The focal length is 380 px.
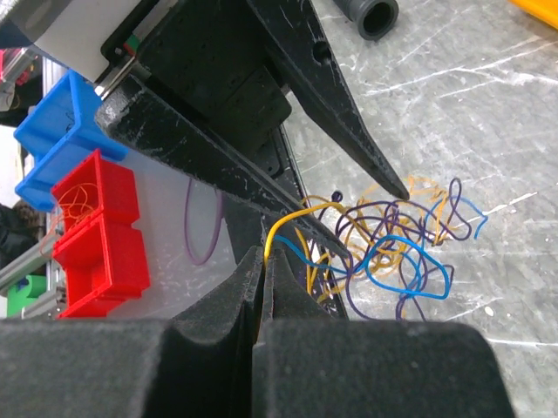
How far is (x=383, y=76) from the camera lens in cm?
46.4

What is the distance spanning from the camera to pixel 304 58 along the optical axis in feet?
0.47

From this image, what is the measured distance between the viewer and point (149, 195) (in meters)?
0.65

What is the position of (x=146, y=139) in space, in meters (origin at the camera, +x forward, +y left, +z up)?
(0.134, 0.047, 0.025)

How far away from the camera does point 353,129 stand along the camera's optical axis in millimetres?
158

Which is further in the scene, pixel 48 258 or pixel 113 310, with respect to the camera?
pixel 48 258

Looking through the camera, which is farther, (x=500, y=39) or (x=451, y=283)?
(x=500, y=39)

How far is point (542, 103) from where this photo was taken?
0.36m

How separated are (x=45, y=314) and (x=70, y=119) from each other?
1.241 ft

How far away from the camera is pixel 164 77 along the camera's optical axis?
0.14m

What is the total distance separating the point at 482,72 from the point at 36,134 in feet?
2.58

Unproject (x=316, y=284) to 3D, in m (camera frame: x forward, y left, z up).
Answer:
(0.439, -0.044, -0.087)

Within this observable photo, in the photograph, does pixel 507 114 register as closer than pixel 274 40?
No

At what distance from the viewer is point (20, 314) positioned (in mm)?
751

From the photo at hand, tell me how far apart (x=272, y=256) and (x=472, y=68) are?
389 millimetres

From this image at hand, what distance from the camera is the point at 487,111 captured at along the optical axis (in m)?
0.39

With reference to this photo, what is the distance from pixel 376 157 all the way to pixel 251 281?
0.09 m
